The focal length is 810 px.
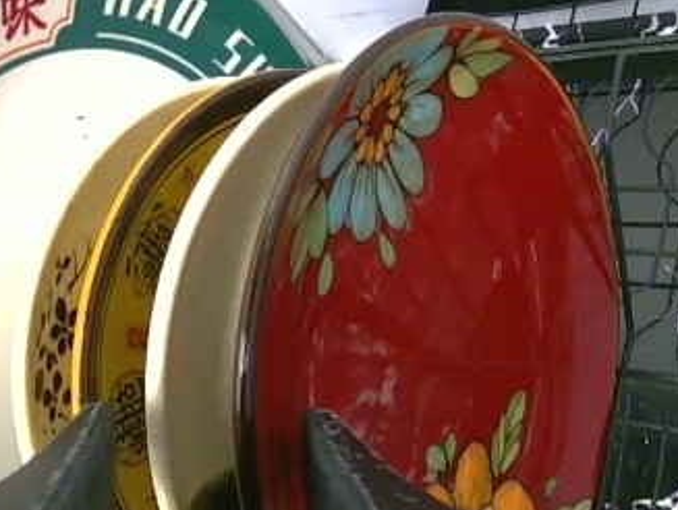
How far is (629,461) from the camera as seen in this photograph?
1.405 ft

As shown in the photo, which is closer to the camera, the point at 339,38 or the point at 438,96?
the point at 438,96

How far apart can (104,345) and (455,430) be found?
0.282 feet

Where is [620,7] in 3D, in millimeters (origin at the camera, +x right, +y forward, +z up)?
(162, 507, 143)

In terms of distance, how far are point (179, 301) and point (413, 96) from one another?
66 mm

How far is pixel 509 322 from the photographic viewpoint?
21.2 cm

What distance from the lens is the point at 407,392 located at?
182 millimetres

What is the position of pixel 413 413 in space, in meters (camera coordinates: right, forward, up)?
(0.017, 0.184, -0.036)

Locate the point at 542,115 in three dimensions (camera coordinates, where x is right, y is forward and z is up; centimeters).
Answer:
(4.9, 21.0, 3.4)

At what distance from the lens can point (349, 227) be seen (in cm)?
16.4

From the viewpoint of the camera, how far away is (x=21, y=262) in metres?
0.192

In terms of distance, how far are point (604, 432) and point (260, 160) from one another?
140mm

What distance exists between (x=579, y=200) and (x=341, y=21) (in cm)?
39.4

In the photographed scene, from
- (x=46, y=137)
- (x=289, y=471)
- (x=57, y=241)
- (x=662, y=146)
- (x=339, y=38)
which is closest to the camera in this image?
(x=289, y=471)

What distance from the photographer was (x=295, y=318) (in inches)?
5.93

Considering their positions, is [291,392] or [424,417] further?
[424,417]

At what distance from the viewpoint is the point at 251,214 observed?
0.162 meters

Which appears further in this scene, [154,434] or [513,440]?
[513,440]

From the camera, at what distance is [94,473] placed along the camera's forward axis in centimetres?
10.7

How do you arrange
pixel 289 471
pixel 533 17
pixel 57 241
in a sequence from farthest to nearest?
pixel 533 17
pixel 57 241
pixel 289 471

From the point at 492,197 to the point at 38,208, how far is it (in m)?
0.113

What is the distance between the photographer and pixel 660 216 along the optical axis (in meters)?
0.475

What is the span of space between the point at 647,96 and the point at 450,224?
356 millimetres
